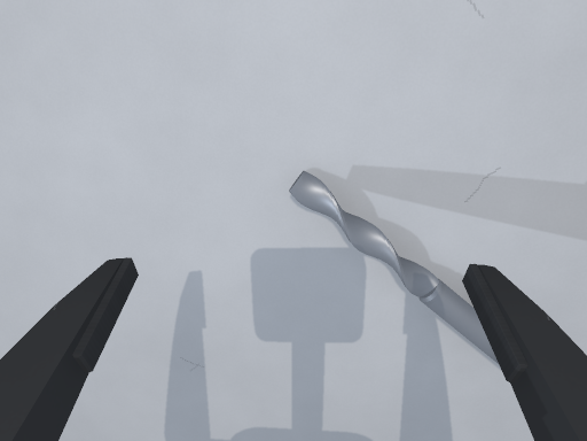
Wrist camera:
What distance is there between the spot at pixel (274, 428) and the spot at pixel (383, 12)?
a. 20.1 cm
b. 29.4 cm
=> a. 20.1 cm
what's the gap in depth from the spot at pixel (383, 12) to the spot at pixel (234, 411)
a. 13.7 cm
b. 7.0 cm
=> b. 7.0 cm
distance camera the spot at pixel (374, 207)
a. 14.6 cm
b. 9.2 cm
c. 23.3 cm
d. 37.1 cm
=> a. 14.6 cm
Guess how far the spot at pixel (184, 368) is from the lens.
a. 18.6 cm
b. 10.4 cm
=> a. 18.6 cm
